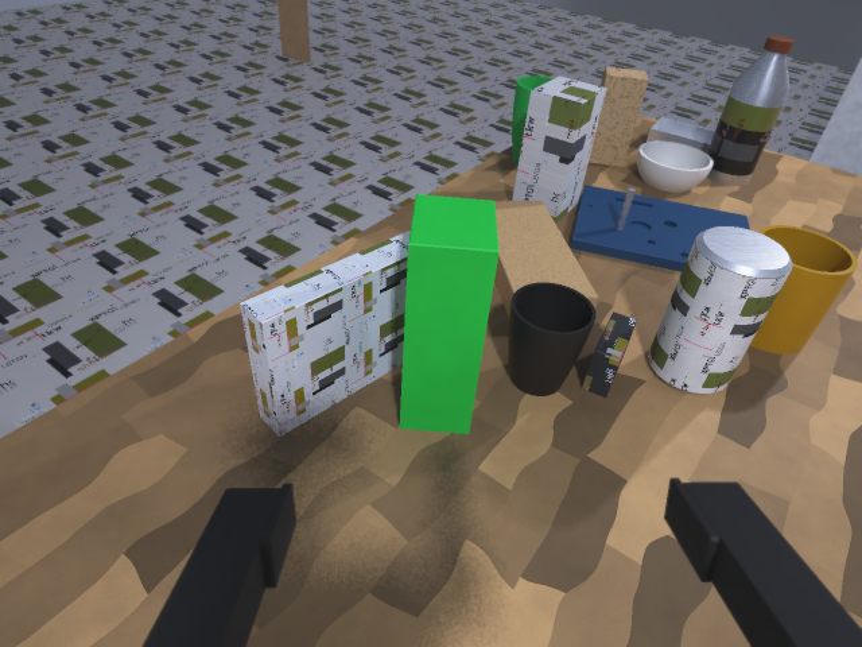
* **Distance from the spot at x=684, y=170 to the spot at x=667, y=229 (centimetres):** 12.0
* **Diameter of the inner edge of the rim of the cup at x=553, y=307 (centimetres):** 5.7
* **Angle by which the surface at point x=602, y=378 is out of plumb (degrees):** 0
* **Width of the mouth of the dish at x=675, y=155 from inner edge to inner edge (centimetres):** 8.6
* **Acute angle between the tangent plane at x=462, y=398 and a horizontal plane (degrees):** 90
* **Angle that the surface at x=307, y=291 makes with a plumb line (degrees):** 89
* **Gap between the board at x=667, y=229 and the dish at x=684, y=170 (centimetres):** 4.1
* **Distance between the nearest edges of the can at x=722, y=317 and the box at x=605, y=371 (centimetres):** 2.0
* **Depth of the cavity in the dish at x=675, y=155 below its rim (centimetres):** 2.9
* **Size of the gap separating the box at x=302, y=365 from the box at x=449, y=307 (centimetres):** 0.8
